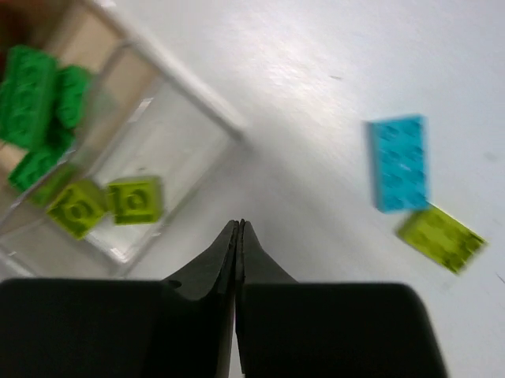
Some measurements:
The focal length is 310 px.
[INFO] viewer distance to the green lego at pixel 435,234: 21.3 cm
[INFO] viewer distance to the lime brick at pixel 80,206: 22.4 cm
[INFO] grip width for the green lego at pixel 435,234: 3.1 cm
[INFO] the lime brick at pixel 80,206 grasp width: 3.8 cm
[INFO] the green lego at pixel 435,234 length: 4.8 cm
